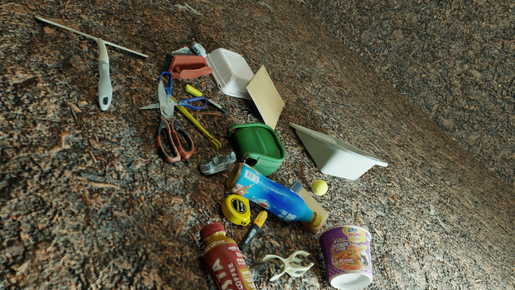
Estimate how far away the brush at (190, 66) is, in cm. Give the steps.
Edges: (163, 67), (212, 69)
Physical size parallel to the image plane ≈ 12.5 cm
Apparent size = √((212 - 163)² + (69 - 67)²) = 49 px
Focal length ≈ 370 px
Distance = focal length · physical size / apparent size = 370 · 12.5 / 49 = 94.4 cm
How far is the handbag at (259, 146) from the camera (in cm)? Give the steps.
Edges: (239, 124), (267, 176)
Physical size parallel to the image plane ≈ 13.7 cm
Apparent size = √((267 - 239)² + (176 - 124)²) = 59 px
Distance = focal length · physical size / apparent size = 370 · 13.7 / 59 = 85.9 cm
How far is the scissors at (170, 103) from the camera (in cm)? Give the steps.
Edges: (158, 76), (206, 105)
Physical size parallel to the image plane ≈ 12.3 cm
Apparent size = √((206 - 158)² + (105 - 76)²) = 56 px
Distance = focal length · physical size / apparent size = 370 · 12.3 / 56 = 81.3 cm
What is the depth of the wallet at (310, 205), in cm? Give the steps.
Edges: (290, 188), (323, 224)
Physical size parallel to the image plane ≈ 11.4 cm
Apparent size = √((323 - 290)² + (224 - 188)²) = 49 px
Distance = focal length · physical size / apparent size = 370 · 11.4 / 49 = 86.1 cm
